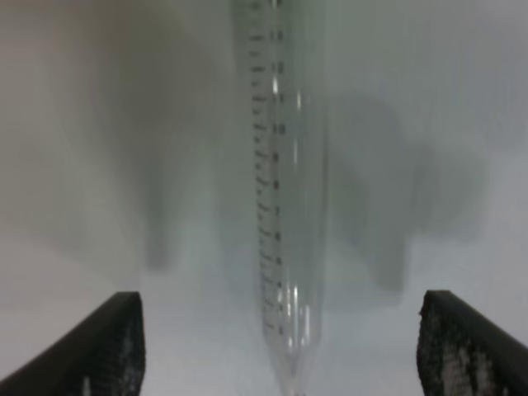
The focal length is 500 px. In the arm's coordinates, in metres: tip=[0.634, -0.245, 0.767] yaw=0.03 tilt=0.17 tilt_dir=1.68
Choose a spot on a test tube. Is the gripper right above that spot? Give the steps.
Test tube: at (285, 207)
Where the gripper would land: (272, 287)
Error right in the image: about 0.003 m
Error up in the image: about 0.024 m
Image right, in the arm's axes = (cos(yaw), sin(yaw)) = (cos(0.03), sin(0.03)) = (1.000, 0.030)
Image up, in the arm's axes = (-sin(yaw), cos(yaw)) = (-0.030, 1.000)
Move = error right * image right + error up * image up = 0.003 * (1.000, 0.030) + 0.024 * (-0.030, 1.000) = (0.002, 0.024) m
Target = tip + move = (0.634, -0.245) + (0.002, 0.024) = (0.636, -0.221) m
Distance to move = sqrt(0.002^2 + 0.024^2) = 0.024 m
Lined up (within 0.02 m)? 0.024 >= 0.02, so no
